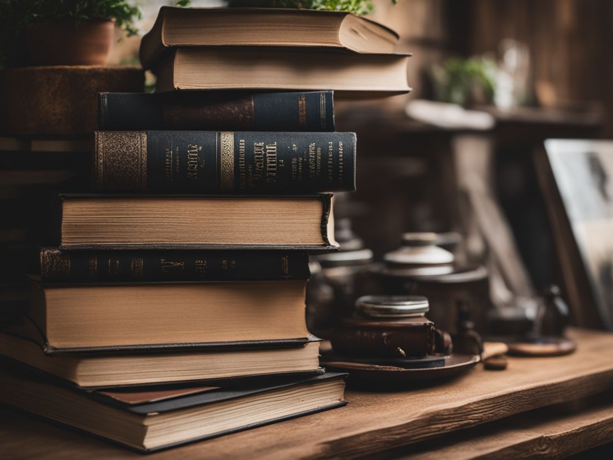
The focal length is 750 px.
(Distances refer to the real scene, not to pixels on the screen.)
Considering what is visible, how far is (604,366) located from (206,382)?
2.06ft

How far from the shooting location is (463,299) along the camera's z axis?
4.00 feet

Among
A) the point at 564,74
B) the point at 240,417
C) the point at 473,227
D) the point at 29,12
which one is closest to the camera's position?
the point at 240,417

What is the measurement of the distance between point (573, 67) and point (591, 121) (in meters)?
0.45

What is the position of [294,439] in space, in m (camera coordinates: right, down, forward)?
(-0.01, 0.22, 0.80)

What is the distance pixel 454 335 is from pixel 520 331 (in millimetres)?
265

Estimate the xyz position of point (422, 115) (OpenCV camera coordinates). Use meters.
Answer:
(0.39, -0.39, 2.54)

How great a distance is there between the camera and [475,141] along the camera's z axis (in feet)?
9.18

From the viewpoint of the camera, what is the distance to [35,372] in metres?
0.90

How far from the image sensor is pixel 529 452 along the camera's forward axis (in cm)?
95

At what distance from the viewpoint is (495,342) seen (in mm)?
1222

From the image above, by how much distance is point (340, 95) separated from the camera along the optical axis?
3.39 feet

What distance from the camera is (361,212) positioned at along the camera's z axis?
3711mm

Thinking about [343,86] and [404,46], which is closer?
[343,86]

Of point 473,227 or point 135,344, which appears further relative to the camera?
point 473,227

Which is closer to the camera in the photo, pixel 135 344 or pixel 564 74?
pixel 135 344

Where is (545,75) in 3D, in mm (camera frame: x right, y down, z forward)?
(1208, -780, 3786)

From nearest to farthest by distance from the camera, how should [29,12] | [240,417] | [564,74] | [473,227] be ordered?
[240,417] → [29,12] → [473,227] → [564,74]

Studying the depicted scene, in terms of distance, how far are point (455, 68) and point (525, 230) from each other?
87cm

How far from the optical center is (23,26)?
3.36 ft

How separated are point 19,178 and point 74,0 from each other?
0.83ft

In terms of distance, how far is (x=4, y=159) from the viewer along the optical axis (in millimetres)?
1015

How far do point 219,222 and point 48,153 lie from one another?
28cm
